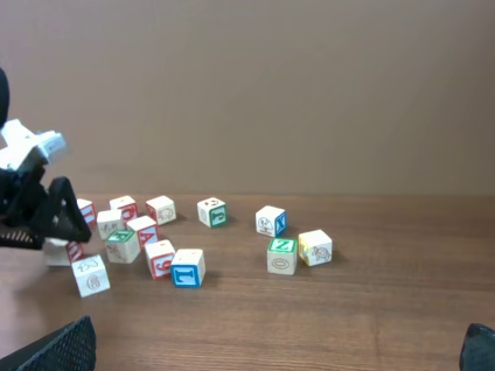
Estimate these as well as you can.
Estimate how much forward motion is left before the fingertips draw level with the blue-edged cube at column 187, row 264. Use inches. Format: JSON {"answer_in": 11}
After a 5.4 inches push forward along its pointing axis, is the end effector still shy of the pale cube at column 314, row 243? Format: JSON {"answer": true}
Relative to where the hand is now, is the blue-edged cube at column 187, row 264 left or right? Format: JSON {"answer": "left"}
